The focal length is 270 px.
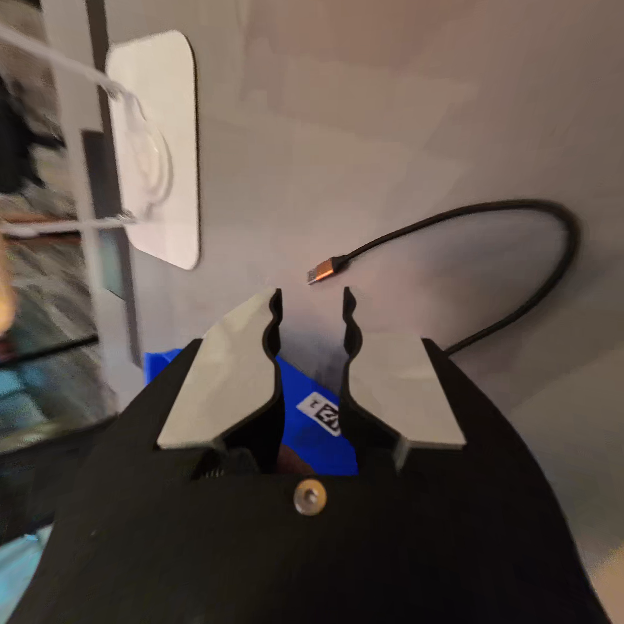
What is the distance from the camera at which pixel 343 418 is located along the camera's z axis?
7.6cm

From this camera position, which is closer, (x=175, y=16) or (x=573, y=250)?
(x=573, y=250)

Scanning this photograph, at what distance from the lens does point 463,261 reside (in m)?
0.169

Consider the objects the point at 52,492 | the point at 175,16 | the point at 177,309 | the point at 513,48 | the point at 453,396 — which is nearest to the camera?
the point at 453,396

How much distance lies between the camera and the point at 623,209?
0.126 m

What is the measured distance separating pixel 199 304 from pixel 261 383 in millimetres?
300

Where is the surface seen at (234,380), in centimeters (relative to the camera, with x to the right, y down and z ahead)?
(-2.2, 2.0, 7.7)

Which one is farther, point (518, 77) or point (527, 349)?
point (527, 349)

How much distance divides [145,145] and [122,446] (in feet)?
1.168

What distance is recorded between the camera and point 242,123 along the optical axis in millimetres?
235

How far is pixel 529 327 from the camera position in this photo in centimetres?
15.8

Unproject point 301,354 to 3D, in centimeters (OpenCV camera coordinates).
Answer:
(-1.0, 4.2, 26.7)

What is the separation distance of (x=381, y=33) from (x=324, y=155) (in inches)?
2.84

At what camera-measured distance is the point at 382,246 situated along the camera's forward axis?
195mm

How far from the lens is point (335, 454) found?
186 millimetres

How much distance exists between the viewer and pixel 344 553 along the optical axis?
0.140ft

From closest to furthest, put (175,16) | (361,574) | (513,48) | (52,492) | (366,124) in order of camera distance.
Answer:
1. (361,574)
2. (513,48)
3. (366,124)
4. (175,16)
5. (52,492)

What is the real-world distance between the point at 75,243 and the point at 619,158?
3.209 metres

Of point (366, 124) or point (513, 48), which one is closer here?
point (513, 48)

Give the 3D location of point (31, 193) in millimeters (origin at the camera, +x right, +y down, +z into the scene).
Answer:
(-2790, -1180, 2675)

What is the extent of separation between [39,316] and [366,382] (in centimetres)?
542.8

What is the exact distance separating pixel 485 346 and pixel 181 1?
1.248ft

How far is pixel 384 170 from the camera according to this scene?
181 mm
